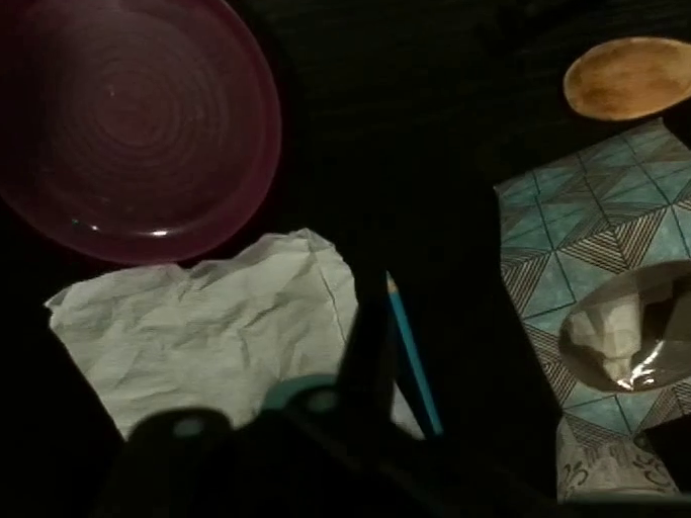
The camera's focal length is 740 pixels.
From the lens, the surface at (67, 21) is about 0.45 meters away.
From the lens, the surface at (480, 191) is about 0.46 meters away.
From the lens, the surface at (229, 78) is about 0.45 meters away.
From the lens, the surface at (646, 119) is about 0.42 meters away.
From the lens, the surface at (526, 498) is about 0.09 meters away.
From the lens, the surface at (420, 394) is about 0.52 meters away.
